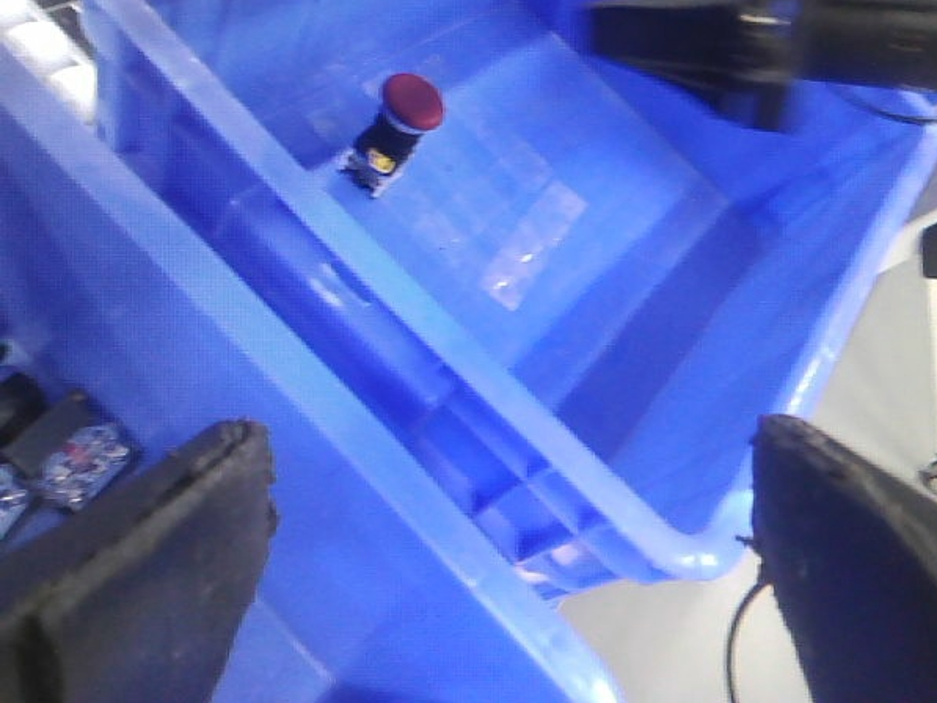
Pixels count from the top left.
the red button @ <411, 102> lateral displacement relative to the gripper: Left 4.6 centimetres.
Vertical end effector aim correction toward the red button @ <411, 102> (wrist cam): Up.
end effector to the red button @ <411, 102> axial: 34.8 centimetres.
